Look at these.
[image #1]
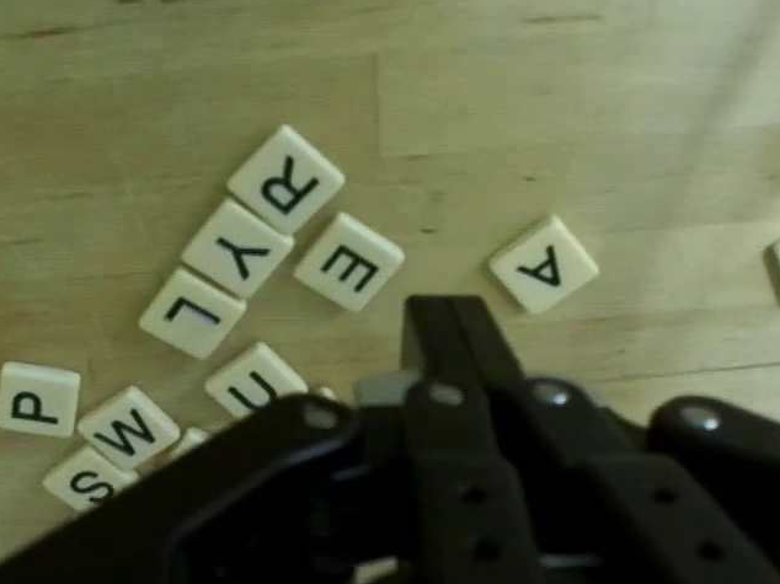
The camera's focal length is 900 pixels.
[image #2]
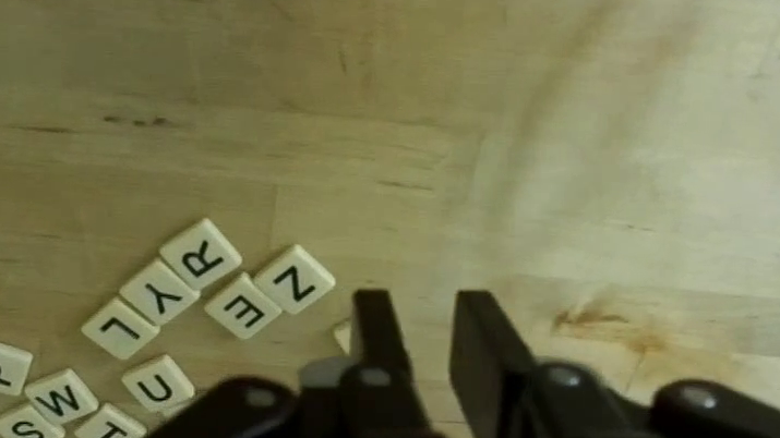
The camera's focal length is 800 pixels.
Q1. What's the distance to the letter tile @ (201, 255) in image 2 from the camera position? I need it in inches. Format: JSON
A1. {"value_in": 9.6}

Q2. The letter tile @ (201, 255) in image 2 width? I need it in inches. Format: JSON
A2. {"value_in": 0.8}

